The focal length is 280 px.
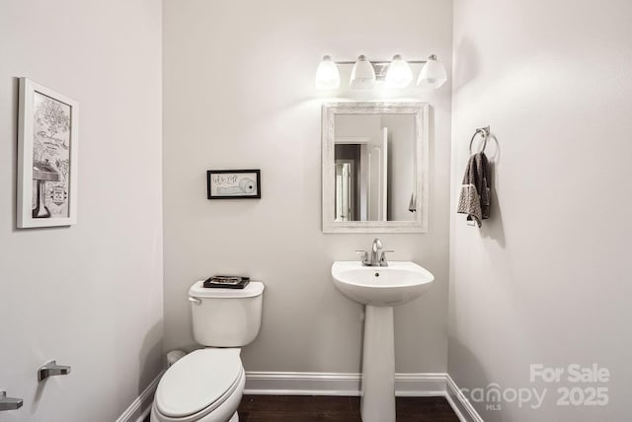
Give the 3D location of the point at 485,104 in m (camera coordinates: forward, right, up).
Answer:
(1.40, 0.85, 0.54)

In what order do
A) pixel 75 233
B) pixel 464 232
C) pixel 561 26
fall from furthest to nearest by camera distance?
pixel 464 232
pixel 75 233
pixel 561 26

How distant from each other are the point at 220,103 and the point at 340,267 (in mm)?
1257

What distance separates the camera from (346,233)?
1.77m

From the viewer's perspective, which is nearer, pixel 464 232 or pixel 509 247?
pixel 509 247

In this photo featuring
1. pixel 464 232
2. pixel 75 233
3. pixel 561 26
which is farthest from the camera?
pixel 464 232

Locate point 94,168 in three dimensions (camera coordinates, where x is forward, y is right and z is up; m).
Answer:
(1.24, -0.98, 0.19)

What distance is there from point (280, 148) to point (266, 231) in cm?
53

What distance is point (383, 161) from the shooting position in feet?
5.80

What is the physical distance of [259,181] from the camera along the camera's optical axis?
68.5 inches

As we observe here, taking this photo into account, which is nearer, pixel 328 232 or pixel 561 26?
pixel 561 26

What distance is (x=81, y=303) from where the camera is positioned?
3.85ft

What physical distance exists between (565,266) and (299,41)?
175 centimetres

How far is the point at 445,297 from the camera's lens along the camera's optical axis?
179cm

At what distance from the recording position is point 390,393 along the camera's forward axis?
4.89 ft

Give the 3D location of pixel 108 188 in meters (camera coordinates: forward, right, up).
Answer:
(1.32, -0.98, 0.10)

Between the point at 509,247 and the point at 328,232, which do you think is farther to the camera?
the point at 328,232

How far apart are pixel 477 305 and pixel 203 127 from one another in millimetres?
1879

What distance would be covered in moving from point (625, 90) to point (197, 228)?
6.36ft

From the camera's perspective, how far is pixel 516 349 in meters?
1.17

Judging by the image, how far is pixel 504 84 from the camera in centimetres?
125

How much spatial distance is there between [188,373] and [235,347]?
36 centimetres

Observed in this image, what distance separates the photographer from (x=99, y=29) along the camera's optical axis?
1256 millimetres
